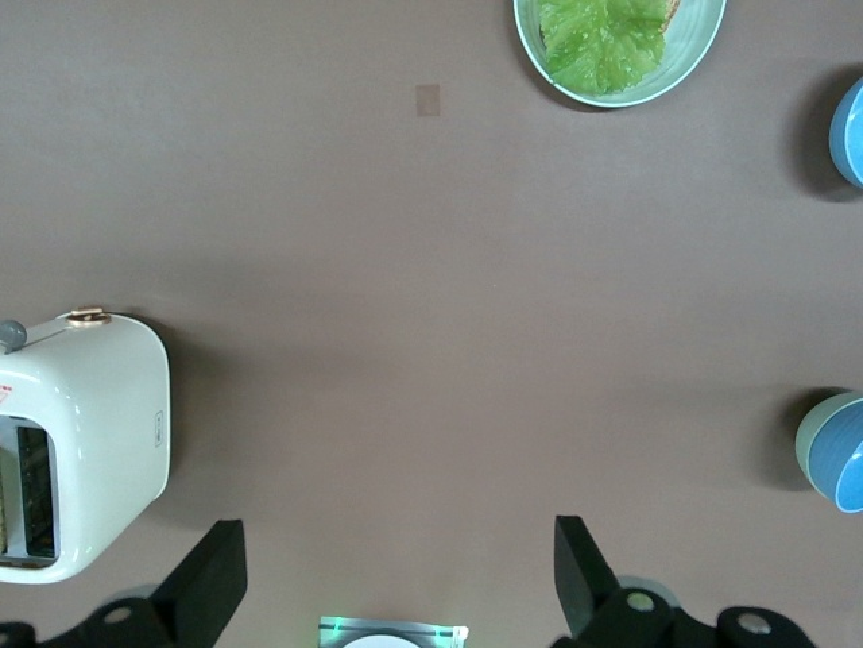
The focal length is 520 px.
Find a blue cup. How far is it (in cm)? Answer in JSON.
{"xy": [831, 428], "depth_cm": 55.3}
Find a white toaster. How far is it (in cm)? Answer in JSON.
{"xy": [85, 390], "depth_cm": 44.9}
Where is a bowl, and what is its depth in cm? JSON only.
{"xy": [693, 27], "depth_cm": 49.9}
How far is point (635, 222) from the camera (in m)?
0.554
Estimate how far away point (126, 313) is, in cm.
57.9
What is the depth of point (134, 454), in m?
0.529
